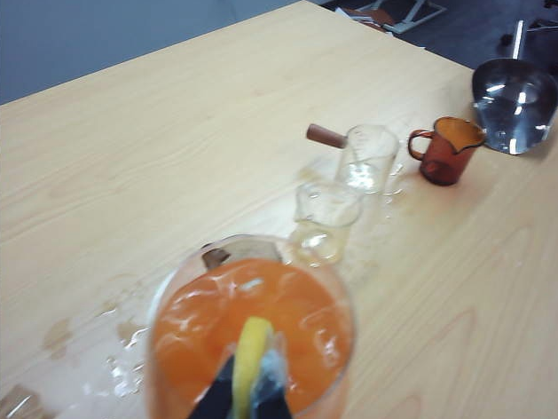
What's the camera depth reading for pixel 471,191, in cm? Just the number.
47.8
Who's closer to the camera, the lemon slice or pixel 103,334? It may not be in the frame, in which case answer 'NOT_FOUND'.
lemon slice
